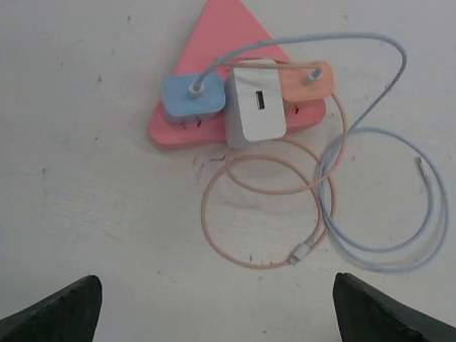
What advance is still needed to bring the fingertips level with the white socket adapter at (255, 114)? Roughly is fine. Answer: Around 0.15 m.
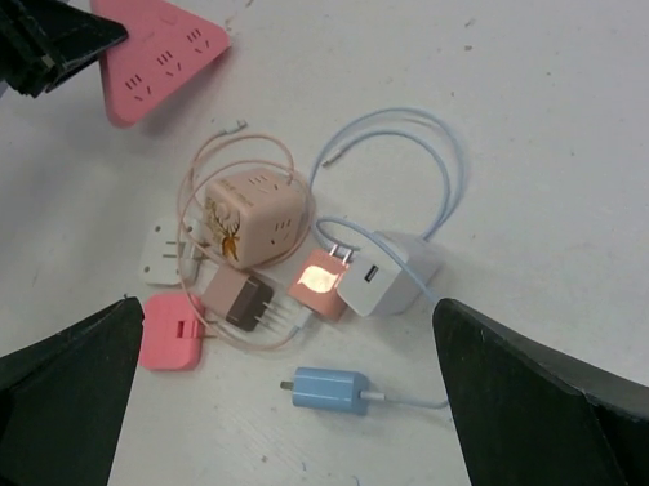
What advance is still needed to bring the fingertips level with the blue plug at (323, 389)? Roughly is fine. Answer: Around 0.06 m.
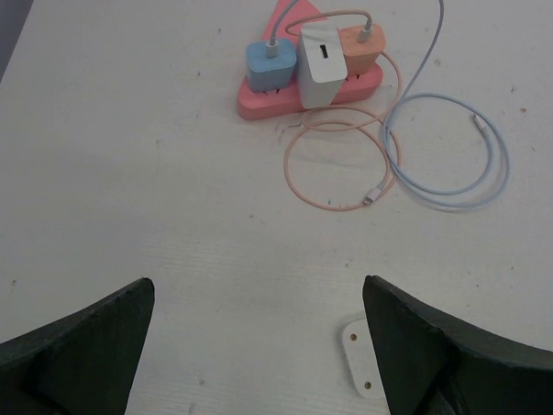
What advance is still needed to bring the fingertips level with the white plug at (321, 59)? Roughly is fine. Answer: Around 0.22 m.
